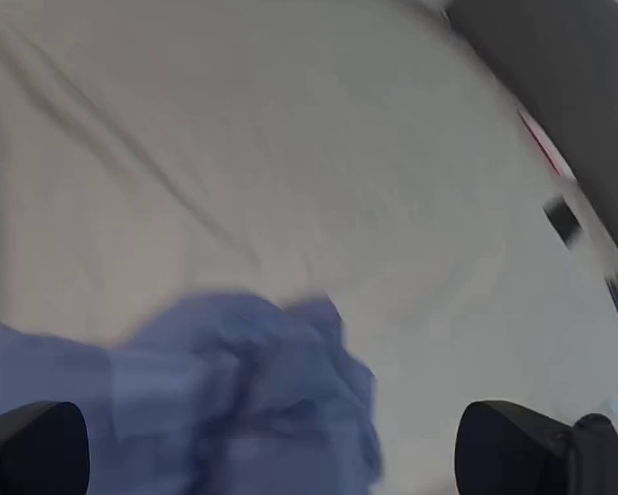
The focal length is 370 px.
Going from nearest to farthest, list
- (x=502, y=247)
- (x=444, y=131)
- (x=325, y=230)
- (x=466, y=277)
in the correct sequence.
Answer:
(x=325, y=230) → (x=466, y=277) → (x=502, y=247) → (x=444, y=131)

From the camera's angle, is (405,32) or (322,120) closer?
(322,120)

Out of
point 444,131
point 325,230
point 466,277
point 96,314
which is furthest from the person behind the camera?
point 444,131

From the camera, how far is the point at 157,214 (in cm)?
27.4

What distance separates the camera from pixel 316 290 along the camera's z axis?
30.3 centimetres

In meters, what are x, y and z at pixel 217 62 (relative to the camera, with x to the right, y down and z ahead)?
(-0.117, -0.242, 0.434)

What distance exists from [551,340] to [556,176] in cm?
65.4

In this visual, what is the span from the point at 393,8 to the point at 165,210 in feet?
4.031

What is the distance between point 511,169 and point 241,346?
692 mm

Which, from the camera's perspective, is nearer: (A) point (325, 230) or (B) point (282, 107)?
(A) point (325, 230)

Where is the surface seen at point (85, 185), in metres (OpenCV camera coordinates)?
(-0.177, -0.048, 0.256)

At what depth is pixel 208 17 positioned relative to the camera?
50.2cm

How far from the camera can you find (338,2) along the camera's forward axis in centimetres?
84.7

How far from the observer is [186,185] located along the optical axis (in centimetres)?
30.3

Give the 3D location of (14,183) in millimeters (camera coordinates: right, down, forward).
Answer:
(-229, -48, 225)

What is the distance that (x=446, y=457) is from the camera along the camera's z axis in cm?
26.6

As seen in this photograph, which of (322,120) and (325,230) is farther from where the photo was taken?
(322,120)

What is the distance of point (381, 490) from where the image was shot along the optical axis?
230 mm

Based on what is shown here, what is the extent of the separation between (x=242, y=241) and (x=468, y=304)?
0.834 ft

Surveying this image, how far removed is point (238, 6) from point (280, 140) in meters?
0.385

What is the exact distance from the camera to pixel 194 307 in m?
0.244

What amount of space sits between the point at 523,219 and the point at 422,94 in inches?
12.39

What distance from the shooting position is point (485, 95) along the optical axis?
3.169 feet
